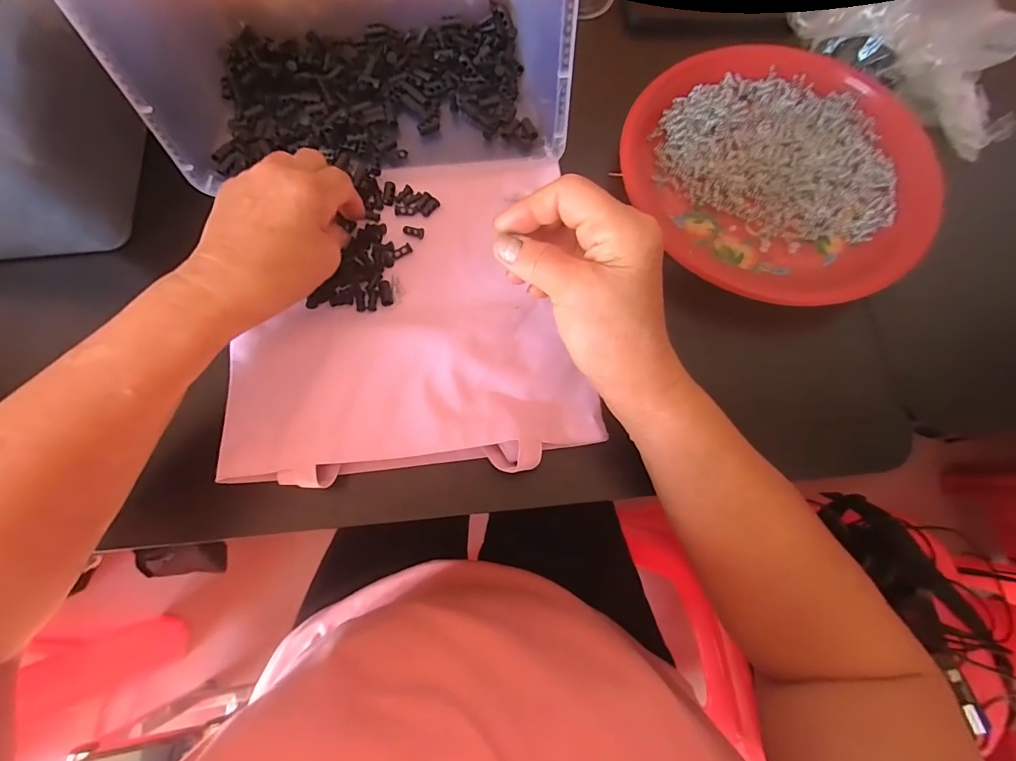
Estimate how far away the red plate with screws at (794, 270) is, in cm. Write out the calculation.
Endpoints: (621, 175), (944, 175)
Actual span ≈ 25.8 cm
Span in the image = 944 - 621 = 323 px
Focal length ≈ 450 px
Distance = focal length × actual span / span in the image = 450 × 25.8 / 323 = 35.9 cm
